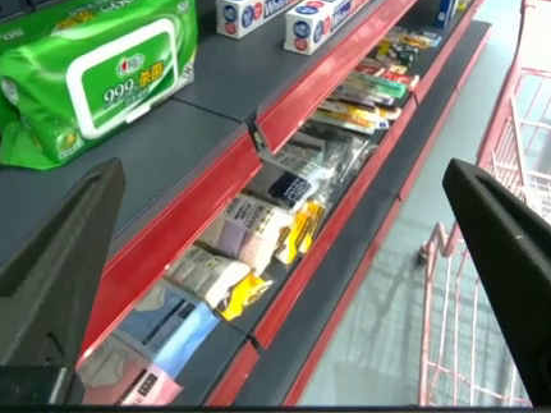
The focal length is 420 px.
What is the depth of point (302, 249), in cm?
78.9
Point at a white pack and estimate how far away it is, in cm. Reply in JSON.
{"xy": [320, 15], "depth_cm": 46.0}
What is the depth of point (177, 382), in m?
0.625
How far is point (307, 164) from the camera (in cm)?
83.2
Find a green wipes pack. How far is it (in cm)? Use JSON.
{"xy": [72, 68], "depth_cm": 30.6}
